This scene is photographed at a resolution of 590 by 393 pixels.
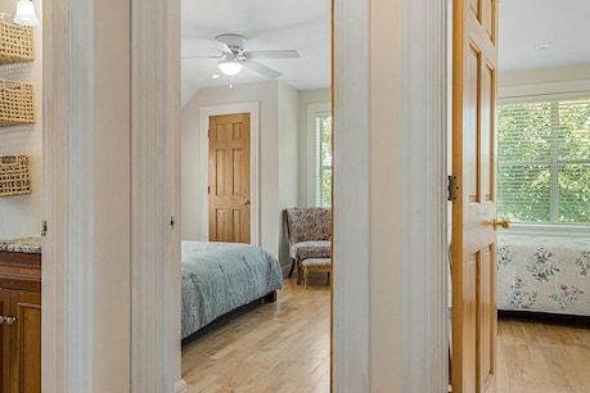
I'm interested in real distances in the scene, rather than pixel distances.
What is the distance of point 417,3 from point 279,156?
14.3 feet

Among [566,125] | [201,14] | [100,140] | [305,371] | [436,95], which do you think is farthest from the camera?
[566,125]

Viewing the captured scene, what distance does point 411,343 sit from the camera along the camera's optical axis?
1.64 metres

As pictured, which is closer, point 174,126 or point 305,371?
point 174,126

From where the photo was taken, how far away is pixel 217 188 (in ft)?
20.4

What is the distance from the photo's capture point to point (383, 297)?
168 centimetres

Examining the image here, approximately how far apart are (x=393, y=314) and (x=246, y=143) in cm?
458

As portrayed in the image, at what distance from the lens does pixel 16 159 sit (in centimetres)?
245

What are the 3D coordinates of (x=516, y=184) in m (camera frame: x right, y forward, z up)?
(2.48, 5.64, 0.14)

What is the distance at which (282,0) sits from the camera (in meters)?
3.44

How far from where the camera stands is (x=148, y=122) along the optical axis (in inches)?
82.4

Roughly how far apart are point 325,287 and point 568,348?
2557mm

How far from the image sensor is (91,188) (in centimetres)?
188

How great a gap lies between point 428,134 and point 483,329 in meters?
1.01

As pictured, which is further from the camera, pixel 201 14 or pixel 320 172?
pixel 320 172

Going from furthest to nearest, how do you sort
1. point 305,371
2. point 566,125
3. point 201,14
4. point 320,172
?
point 320,172, point 566,125, point 201,14, point 305,371

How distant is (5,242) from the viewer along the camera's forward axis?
2.09 metres

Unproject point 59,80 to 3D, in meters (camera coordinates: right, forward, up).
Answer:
(-0.90, 1.79, 0.45)

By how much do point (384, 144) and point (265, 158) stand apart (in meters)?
4.35

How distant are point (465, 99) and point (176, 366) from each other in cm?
184

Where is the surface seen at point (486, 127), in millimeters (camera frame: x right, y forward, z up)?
(828, 2165, 300)

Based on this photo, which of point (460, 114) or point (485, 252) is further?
point (485, 252)

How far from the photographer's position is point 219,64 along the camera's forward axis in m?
4.19
